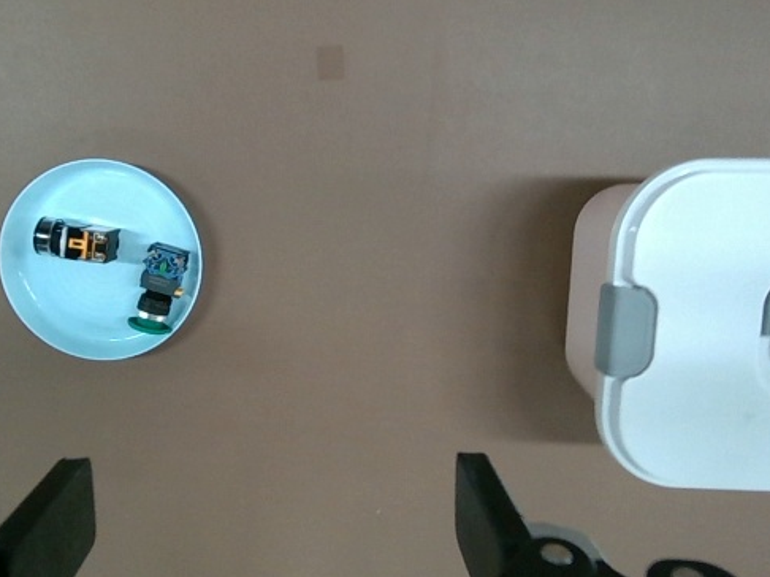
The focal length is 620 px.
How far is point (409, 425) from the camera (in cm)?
59.2
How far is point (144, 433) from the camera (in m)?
0.594
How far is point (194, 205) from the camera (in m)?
0.566
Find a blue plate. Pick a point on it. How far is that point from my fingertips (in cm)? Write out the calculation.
Where the fingertips would meet: pixel (278, 467), depth ≈ 16.4 cm
Blue plate: pixel (60, 309), depth ≈ 57.9 cm
Ahead = object depth - fingertip depth = 57.9 - 16.4 = 41.5 cm
Right of the fingertips ≈ -23.2 cm
Down from the fingertips ≈ 0.9 cm
Distance = √(ahead² + right² + down²) = √(41.5² + (-23.2)² + 0.9²) = 47.6 cm
